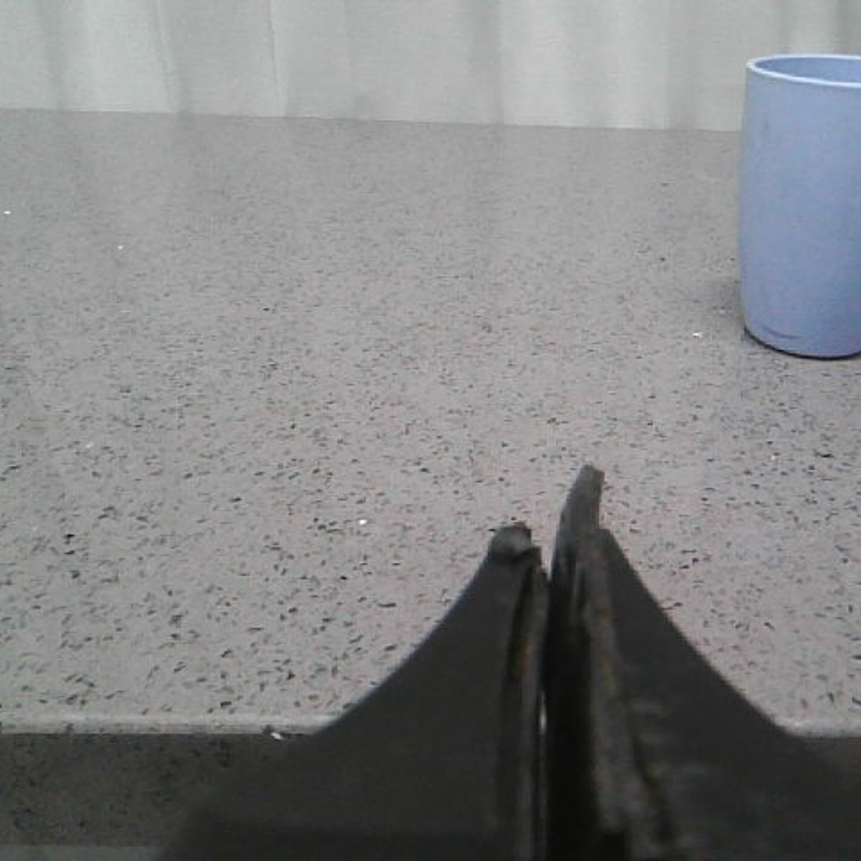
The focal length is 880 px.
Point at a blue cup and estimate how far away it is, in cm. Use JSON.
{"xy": [851, 201], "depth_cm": 31.2}
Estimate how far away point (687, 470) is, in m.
0.278
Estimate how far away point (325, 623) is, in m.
0.214
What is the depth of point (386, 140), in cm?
69.4
